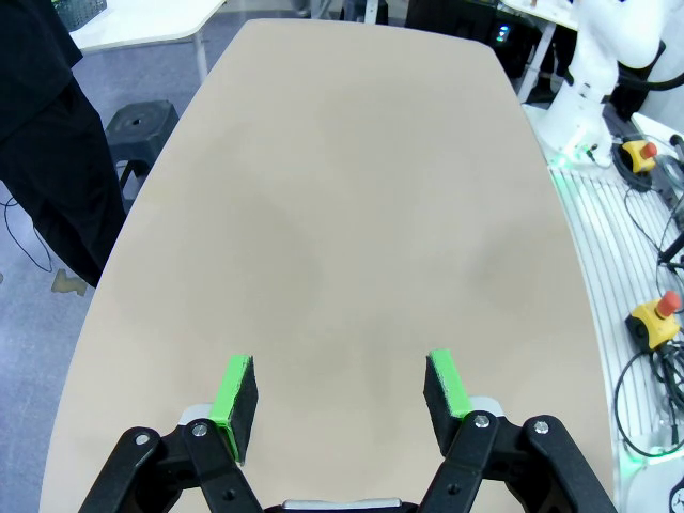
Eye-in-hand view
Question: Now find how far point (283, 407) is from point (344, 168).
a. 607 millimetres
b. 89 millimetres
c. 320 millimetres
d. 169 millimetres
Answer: c. 320 millimetres

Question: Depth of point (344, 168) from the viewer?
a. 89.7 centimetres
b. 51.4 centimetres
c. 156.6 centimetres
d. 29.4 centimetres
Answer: b. 51.4 centimetres

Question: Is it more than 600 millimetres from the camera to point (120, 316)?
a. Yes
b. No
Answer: b. No

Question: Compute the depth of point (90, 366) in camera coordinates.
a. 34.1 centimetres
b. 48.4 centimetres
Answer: a. 34.1 centimetres

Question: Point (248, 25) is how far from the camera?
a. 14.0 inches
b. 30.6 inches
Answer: b. 30.6 inches

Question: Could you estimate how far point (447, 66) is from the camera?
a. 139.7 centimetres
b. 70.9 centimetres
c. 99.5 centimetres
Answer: b. 70.9 centimetres

